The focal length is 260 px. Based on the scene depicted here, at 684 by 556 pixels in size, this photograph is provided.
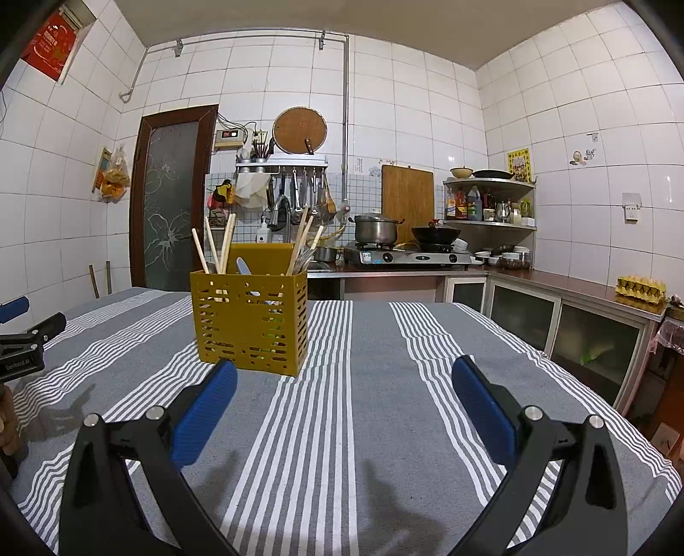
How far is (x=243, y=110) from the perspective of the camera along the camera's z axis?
145.7cm

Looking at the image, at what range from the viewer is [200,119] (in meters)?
1.39

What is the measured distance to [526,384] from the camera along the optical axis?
10.03 inches

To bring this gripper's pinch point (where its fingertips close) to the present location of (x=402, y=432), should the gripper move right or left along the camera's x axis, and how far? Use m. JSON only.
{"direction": "right", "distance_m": 0.055}

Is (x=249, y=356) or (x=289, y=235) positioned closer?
(x=249, y=356)

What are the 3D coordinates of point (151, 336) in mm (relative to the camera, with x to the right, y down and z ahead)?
(-343, 98, 377)

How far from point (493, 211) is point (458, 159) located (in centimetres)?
56.8

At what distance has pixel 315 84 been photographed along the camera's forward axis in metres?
1.53

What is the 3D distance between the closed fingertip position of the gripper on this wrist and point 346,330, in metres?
0.35

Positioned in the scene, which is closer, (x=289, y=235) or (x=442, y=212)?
(x=289, y=235)

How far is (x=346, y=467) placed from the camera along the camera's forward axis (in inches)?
6.74

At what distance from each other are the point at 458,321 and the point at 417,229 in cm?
114.2

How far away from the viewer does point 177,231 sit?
1.52 meters

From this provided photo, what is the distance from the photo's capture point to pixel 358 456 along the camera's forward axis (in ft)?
0.60

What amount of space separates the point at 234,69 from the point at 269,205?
117.6 centimetres

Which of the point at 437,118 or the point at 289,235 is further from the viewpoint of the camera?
the point at 437,118

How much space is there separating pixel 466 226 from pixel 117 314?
86.20 inches

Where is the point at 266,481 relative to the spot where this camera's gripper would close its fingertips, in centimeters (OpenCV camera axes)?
(-5.8, 11.4, 2.1)

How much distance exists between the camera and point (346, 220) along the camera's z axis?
67.64 inches

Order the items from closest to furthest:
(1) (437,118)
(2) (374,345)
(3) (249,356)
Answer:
1. (3) (249,356)
2. (2) (374,345)
3. (1) (437,118)

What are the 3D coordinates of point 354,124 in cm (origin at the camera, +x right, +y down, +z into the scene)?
(8.9, -113.5, 165.2)

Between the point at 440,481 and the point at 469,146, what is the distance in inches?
95.47

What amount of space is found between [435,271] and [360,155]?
989 millimetres

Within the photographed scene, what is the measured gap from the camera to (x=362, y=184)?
1.74 metres

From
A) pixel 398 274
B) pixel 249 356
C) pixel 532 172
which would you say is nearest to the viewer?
pixel 249 356

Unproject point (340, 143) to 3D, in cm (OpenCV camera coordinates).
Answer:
(-1.6, -96.8, 165.6)

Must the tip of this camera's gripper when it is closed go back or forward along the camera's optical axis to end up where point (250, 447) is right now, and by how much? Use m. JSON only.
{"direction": "forward", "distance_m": 0.057}
